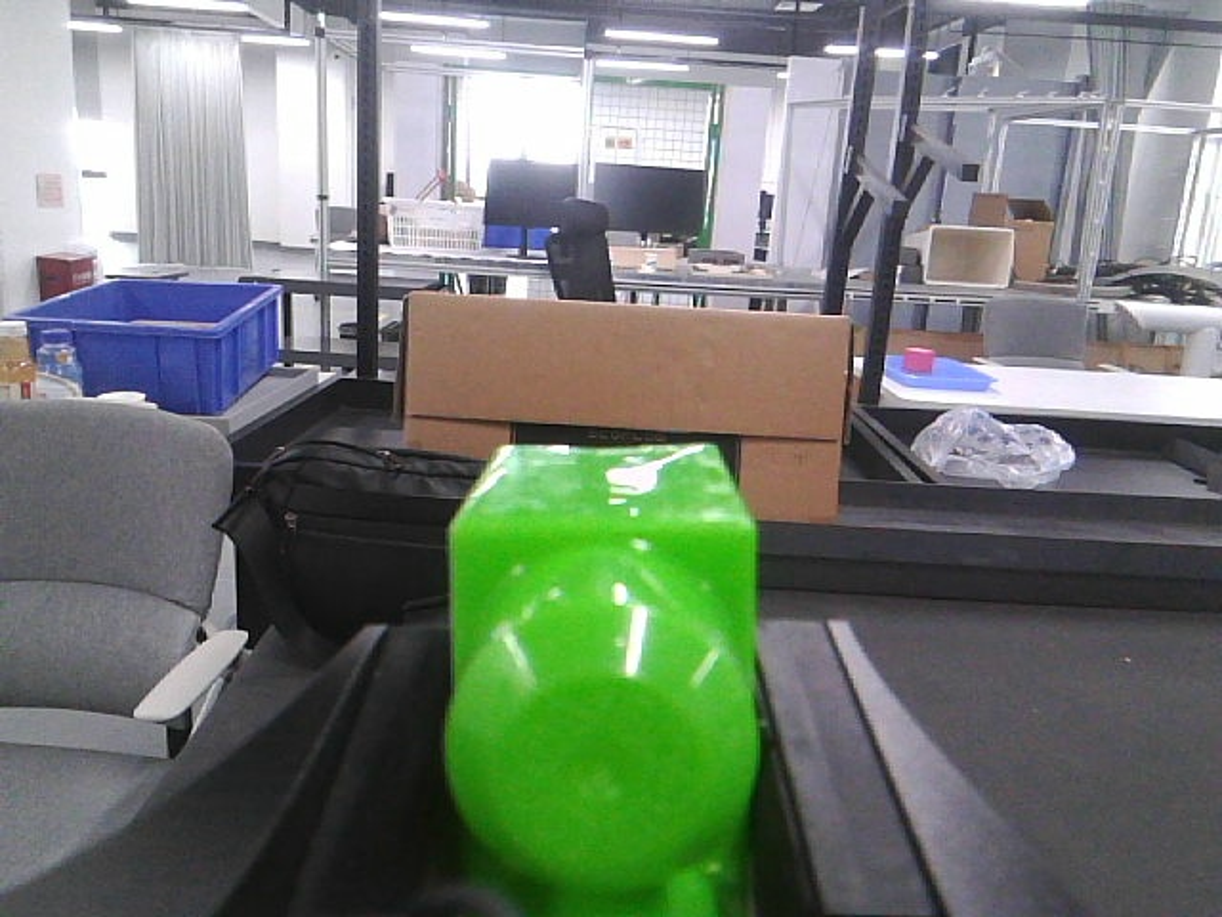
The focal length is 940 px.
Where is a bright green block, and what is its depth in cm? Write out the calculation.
Pixel: (604, 736)
Opposite edges: (457, 681), (753, 681)
Span in the image = 753 − 457 = 296 px
True span ≈ 2.7 cm
Distance = focal length × true span ÷ span in the image = 940 × 2.7 ÷ 296 = 8.6 cm
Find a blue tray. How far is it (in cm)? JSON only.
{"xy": [948, 381], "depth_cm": 214.6}
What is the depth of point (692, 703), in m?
0.080
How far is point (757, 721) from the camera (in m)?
0.085
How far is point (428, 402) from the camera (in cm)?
93.3
